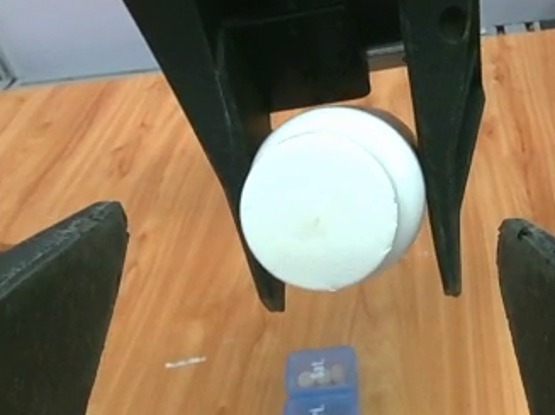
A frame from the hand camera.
Distance from the end of the fingers to the raised bottle, please.
Right now, the raised bottle is 1.2 cm from the gripper tips.
